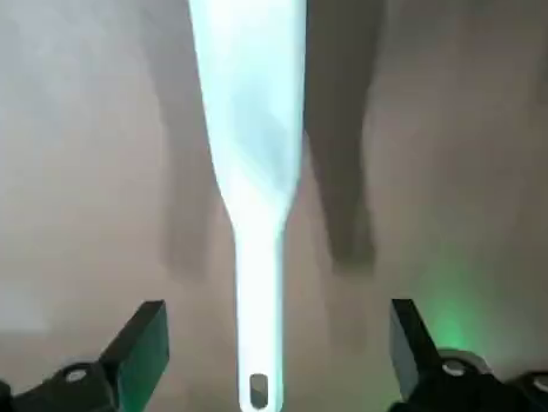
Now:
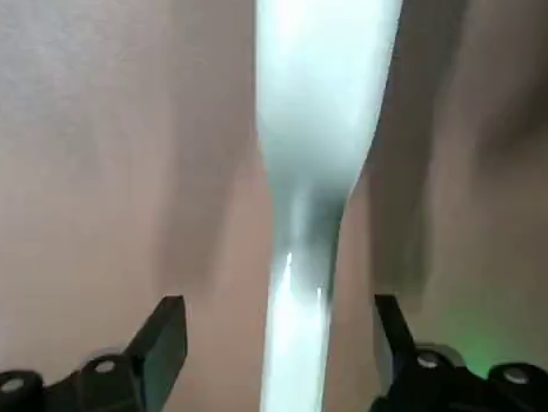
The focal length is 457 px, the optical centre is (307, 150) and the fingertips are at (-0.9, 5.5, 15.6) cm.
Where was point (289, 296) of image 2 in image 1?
[248, 298]
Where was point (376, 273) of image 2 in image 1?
[334, 252]
